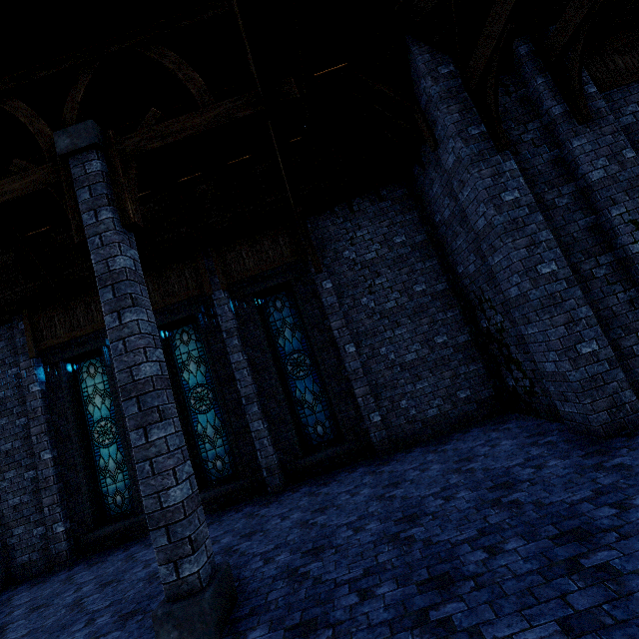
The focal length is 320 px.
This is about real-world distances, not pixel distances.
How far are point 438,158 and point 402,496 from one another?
7.37 m

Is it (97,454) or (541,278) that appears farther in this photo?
(97,454)

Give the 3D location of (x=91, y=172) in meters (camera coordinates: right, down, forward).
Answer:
(-3.45, -2.23, 4.84)

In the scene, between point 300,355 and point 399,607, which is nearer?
point 399,607

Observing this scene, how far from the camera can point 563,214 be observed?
6086 mm

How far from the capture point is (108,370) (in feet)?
30.7

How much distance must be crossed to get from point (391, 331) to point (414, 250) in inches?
98.3

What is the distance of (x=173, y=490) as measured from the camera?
3982 mm

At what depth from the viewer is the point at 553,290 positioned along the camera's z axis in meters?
5.58

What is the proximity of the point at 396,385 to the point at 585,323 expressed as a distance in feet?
14.4

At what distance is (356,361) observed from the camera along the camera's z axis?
28.8 feet

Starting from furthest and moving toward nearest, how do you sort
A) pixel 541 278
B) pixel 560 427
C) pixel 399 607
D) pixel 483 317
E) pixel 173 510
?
pixel 483 317 > pixel 560 427 > pixel 541 278 > pixel 173 510 > pixel 399 607

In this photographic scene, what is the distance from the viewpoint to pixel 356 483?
23.1ft

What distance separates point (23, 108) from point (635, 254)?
425 inches

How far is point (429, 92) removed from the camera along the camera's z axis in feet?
21.4

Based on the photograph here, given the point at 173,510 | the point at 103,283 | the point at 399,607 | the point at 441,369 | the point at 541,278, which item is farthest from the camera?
the point at 441,369

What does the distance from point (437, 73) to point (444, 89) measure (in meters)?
0.40

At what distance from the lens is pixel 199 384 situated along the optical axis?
946cm

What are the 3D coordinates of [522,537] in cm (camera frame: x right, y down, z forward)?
(228, 245, 359)

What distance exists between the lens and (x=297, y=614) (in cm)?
362

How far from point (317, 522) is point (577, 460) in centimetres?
434

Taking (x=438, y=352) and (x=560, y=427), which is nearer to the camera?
(x=560, y=427)

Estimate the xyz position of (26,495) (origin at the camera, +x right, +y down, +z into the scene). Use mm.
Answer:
(-8090, 4865, 8820)
